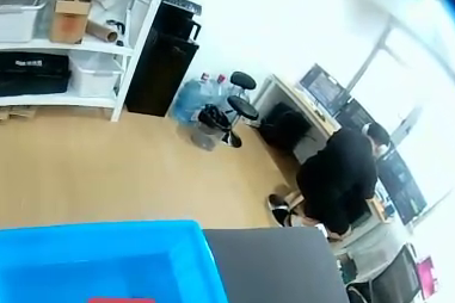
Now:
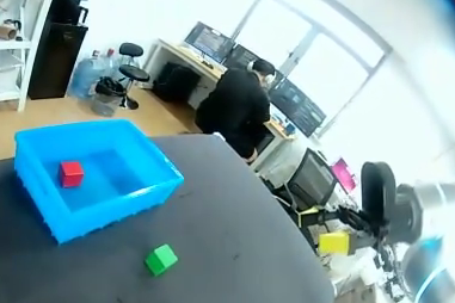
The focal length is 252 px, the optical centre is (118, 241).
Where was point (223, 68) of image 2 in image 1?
[336, 124]
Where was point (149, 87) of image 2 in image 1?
[256, 126]
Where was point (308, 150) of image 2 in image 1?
[403, 248]
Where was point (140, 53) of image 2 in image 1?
[252, 86]
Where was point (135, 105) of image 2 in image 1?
[238, 143]
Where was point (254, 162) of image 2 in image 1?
[345, 240]
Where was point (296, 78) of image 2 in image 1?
[404, 151]
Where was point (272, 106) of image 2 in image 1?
[378, 182]
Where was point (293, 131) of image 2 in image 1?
[391, 214]
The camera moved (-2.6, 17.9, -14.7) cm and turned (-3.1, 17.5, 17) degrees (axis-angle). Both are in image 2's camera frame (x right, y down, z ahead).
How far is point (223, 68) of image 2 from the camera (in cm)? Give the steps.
Same point in image 1: (336, 124)
Lens distortion: too large to triangulate
Estimated depth ≈ 210.5 cm
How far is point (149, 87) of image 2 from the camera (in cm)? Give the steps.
Same point in image 1: (256, 126)
Lens distortion: too large to triangulate
Estimated depth ≈ 259.4 cm
